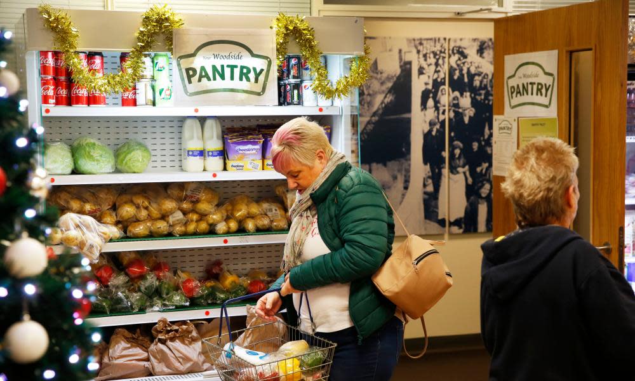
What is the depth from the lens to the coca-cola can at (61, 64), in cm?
376.8
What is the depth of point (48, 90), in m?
3.713
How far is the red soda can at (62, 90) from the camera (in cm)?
378.1
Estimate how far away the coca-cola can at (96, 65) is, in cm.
379.9
